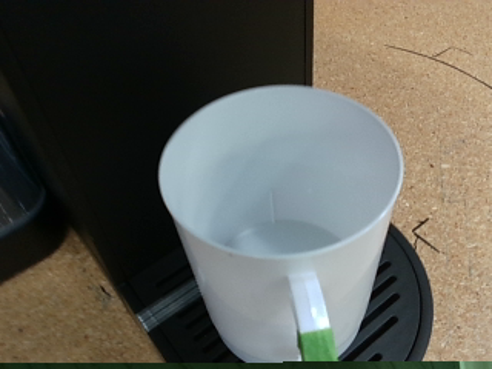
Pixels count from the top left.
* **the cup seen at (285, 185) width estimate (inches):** 2.6
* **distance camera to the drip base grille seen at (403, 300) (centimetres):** 19.6
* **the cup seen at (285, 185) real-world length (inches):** 4.0
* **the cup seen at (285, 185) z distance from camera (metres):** 0.198
